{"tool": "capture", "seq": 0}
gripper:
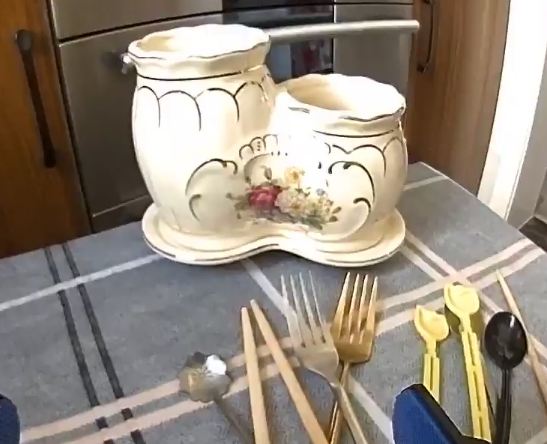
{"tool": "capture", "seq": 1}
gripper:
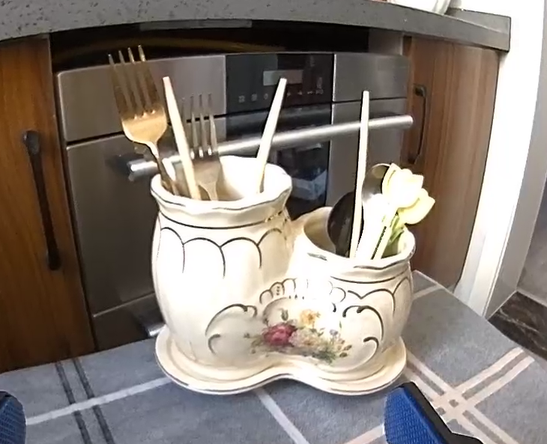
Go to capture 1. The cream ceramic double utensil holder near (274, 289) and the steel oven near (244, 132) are 0.344 m apart.
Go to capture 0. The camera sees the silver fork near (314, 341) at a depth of 0.265 m.
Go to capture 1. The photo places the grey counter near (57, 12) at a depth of 0.350 m.
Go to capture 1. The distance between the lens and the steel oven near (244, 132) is 0.577 m.
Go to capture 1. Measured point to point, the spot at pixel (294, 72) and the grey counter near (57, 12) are 0.329 m apart.
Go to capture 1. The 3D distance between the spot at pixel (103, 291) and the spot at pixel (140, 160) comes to 0.171 m.
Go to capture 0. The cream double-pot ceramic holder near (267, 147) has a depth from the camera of 0.264 m.
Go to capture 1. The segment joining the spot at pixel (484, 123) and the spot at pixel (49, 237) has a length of 1.011 m.
